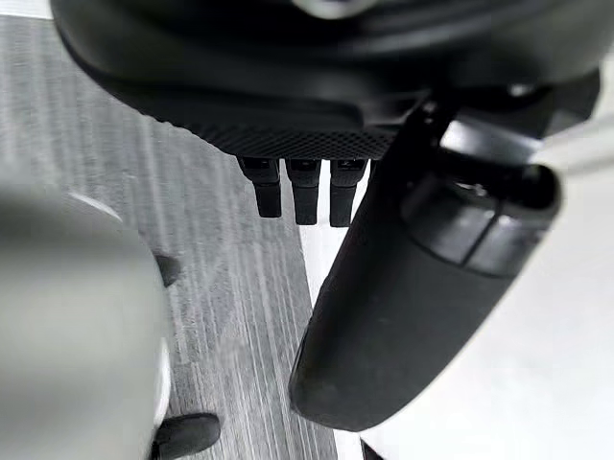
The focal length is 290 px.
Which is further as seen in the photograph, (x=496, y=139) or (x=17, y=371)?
(x=17, y=371)

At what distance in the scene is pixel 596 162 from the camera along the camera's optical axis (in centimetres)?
18.3

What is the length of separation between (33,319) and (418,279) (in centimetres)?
16.1

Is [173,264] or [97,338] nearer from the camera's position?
[97,338]

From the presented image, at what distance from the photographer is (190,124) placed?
6.3 cm

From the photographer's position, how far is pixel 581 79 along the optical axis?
0.152ft

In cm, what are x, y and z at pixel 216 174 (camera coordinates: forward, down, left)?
(59.7, -14.1, 21.8)

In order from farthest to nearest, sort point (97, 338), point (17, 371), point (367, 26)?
point (97, 338)
point (17, 371)
point (367, 26)

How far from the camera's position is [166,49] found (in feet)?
0.141

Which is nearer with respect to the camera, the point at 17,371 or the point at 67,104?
the point at 17,371

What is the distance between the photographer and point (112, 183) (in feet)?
1.709

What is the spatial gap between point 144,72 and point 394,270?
0.053m

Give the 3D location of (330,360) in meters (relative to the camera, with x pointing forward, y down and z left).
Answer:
(0.063, 0.026, -0.002)

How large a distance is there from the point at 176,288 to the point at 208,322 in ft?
0.299

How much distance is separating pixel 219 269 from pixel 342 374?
563 mm

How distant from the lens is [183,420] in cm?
53.7

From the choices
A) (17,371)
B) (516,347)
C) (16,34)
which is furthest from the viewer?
(16,34)

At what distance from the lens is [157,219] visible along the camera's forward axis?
1.794 ft

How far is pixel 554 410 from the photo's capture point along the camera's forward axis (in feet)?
0.747

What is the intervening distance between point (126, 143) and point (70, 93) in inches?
4.63

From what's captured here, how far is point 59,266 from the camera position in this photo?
14.0 centimetres

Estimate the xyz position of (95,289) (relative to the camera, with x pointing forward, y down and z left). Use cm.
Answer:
(15.2, 2.5, 12.0)

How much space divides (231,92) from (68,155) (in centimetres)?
63.0
